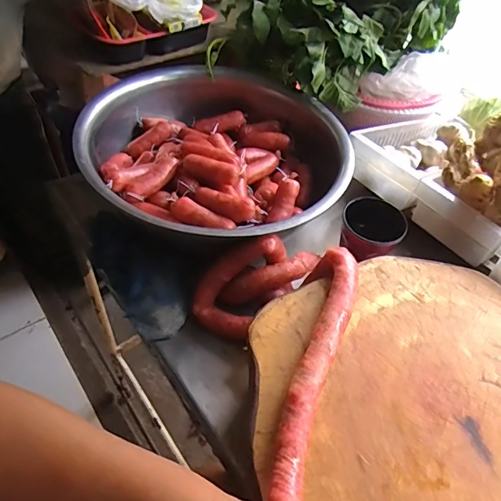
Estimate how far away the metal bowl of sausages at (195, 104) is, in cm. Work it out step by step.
Edges: (72, 151), (354, 152)
Physical size ≈ 41.5 cm
Apparent size = √((354 - 72)² + (152 - 151)²) = 282 px
Focal length ≈ 440 px
Distance = focal length · physical size / apparent size = 440 · 41.5 / 282 = 64.8 cm
